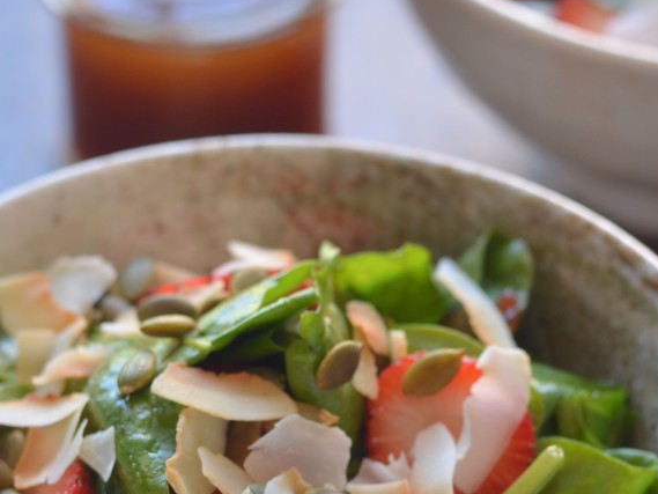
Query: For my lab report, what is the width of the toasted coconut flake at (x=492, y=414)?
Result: 1 centimetre
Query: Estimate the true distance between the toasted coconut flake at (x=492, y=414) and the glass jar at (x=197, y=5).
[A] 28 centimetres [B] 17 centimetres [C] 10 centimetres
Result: [B]
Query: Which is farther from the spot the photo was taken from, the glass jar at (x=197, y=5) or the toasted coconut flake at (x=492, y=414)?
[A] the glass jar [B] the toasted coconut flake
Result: [A]
